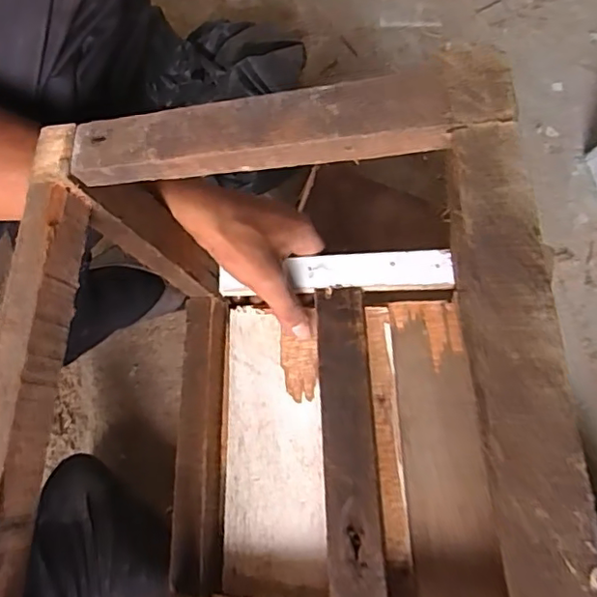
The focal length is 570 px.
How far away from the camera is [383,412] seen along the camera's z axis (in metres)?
0.435

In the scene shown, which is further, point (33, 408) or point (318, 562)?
point (318, 562)

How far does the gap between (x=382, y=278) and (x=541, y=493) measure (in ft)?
0.824

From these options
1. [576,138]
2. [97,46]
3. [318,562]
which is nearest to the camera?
[97,46]

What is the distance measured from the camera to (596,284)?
2.723 feet

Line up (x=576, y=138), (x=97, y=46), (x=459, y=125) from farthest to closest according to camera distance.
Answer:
(x=576, y=138) > (x=97, y=46) > (x=459, y=125)

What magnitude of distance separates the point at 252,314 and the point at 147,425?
27.0 centimetres

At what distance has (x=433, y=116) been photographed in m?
0.219

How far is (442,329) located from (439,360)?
22mm

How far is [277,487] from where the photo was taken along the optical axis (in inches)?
17.17

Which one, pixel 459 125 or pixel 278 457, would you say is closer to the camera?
pixel 459 125

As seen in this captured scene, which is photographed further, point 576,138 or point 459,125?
point 576,138

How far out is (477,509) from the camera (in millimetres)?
416

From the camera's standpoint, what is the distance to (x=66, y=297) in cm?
25.9

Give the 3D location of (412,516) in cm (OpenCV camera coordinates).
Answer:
(6.1, 12.7, 42.0)

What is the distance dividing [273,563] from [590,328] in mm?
551

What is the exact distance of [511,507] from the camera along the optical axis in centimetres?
19.0

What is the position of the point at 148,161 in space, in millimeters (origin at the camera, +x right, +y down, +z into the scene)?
(-69, -62, 242)

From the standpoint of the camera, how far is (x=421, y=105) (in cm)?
22.1

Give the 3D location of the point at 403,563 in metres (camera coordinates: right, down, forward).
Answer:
(0.053, 0.151, 0.412)

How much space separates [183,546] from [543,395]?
0.298 metres

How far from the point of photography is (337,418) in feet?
1.353

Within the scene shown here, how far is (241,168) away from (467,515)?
10.80 inches
